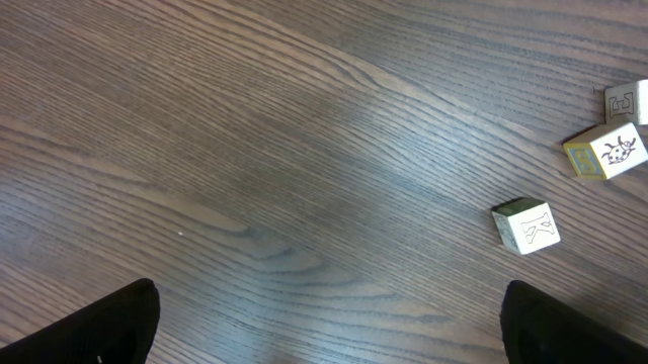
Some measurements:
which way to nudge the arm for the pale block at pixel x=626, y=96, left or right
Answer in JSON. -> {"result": "right"}
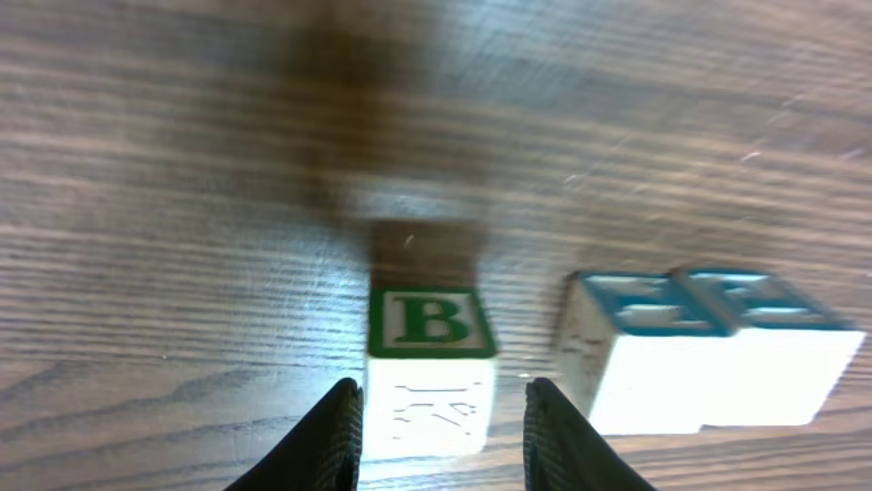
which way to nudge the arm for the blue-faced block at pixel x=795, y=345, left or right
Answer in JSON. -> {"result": "right"}
